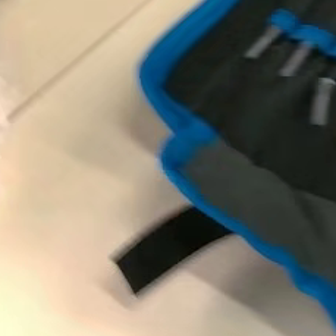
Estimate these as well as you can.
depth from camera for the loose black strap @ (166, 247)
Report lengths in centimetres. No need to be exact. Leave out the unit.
18
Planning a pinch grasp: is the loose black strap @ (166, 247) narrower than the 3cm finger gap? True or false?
True
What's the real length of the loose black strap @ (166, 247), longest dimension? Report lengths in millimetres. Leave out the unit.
33
